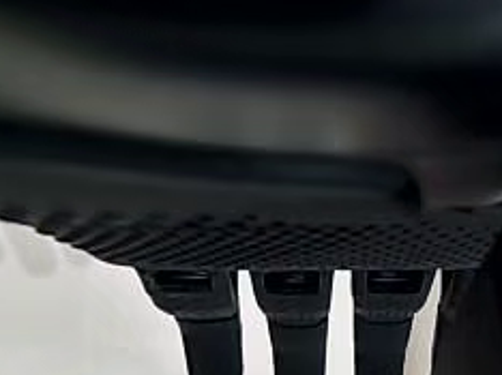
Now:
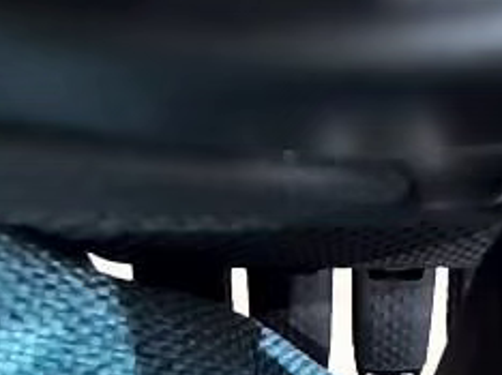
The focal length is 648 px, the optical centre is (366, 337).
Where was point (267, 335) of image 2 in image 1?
moved
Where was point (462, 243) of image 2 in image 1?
on the gripper
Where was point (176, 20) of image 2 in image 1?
on the gripper
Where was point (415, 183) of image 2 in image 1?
on the gripper
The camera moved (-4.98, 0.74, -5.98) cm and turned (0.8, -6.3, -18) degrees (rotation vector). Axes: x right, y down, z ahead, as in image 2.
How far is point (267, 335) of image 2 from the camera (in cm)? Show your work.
Same point in image 1: it moved, so can't triangulate
Depth by eye ≈ 8.7 cm
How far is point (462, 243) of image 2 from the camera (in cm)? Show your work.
Same point in image 1: it moves with the camera, so can't triangulate
Depth by eye ≈ 8.4 cm
